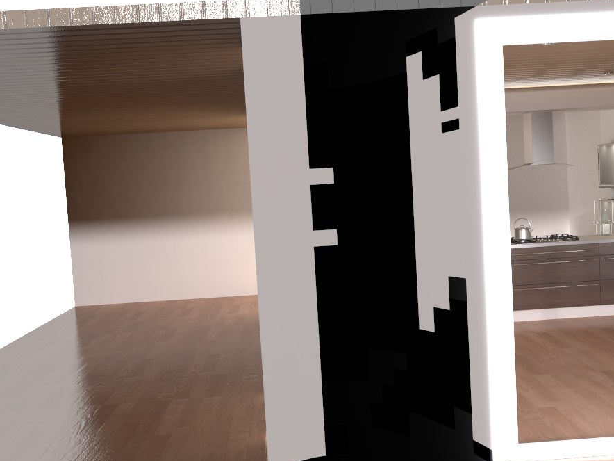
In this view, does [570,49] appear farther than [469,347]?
Yes

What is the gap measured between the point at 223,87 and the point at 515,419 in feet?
12.6

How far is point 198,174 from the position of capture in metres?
9.86

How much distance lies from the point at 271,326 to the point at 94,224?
706 cm

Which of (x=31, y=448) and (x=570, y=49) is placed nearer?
(x=31, y=448)

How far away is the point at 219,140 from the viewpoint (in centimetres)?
984

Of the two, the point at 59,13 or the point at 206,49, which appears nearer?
the point at 59,13

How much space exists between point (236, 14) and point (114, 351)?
15.3 feet

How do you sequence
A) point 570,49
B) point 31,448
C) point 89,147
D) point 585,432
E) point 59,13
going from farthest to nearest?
point 89,147
point 570,49
point 31,448
point 585,432
point 59,13

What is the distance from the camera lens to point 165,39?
390 centimetres

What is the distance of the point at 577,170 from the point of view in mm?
9704

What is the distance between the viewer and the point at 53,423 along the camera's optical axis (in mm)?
4816

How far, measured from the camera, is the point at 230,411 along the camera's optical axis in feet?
15.9

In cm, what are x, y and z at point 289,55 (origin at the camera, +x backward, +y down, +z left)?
(-350, -100, 10)

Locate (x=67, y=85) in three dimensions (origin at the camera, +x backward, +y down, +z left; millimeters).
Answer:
(-5265, -1243, 2049)

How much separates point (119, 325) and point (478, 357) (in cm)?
586

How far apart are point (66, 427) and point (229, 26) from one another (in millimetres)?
3219

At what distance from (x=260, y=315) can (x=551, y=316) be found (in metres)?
4.79

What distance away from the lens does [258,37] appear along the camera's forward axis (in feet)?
11.4

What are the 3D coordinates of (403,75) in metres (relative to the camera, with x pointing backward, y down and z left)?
(-3.53, -0.89, -0.56)

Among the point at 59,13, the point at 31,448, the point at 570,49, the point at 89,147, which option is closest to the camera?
the point at 59,13

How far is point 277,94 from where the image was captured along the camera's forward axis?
3515 mm

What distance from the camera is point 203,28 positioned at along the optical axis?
12.0 feet
